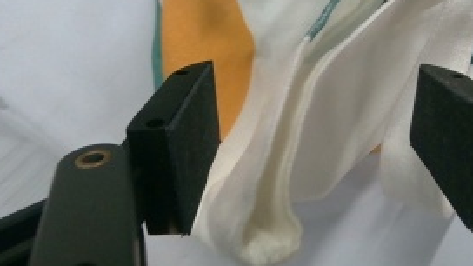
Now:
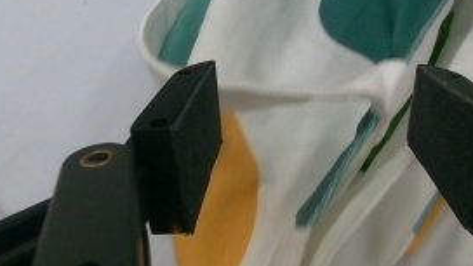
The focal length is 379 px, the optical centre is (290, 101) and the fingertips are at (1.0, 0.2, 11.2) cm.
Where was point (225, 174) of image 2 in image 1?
[221, 38]
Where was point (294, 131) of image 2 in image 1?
[291, 14]
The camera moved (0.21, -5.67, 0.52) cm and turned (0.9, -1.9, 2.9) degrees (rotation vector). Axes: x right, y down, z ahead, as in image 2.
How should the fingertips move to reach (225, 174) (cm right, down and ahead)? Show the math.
In image 1: (221, 38)
Lens distortion: small
Without the rotation = (221, 38) rotated by (-0.9, 1.9, -2.9) degrees = (231, 48)
Shift in y = 48 - 174 = -126 px
Pixels from centre = 48 - 101 = -53 px
Depth = (focal length * move down - pixels from centre * move ahead) / shift = (379 * (-5.67) - (-53) * 0.52) / (-126) = (-2148.93 - (-27.56)) / (-126) = -2121.37 / (-126) = 16.8 cm
Right of the camera = (x - centre x) * depth / focal length = (225 - 290) * 16.8 / 379 = -2.9 cm
Down from the camera = (y - centre y) * depth / focal length = (174 - 101) * 16.8 / 379 = 3.2 cm
From the fingertips = (right, down, depth) - fingertips = (-2.9, 3.2, 16.8) - (1.0, 0.2, 11.2) = (-3.9, 3.0, 5.6) cm
If I closed now, would that point be between the fingertips? no
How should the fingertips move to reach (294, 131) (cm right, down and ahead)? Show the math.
In image 1: (291, 14)
Lens distortion: small
Without the rotation = (291, 14) rotated by (-0.9, 1.9, -2.9) degrees = (299, 20)
Shift in y = 20 - 131 = -111 px
Pixels from centre = 20 - 101 = -81 px
Depth = (focal length * move down - pixels from centre * move ahead) / shift = (379 * (-5.67) - (-81) * 0.52) / (-111) = (-2148.93 - (-42.12)) / (-111) = -2106.81 / (-111) = 19.0 cm
Right of the camera = (x - centre x) * depth / focal length = (294 - 290) * 19.0 / 379 = 0.2 cm
Down from the camera = (y - centre y) * depth / focal length = (131 - 101) * 19.0 / 379 = 1.5 cm
From the fingertips = (right, down, depth) - fingertips = (0.2, 1.5, 19.0) - (1.0, 0.2, 11.2) = (-0.8, 1.3, 7.8) cm
If I closed now, would that point be between the fingertips? no
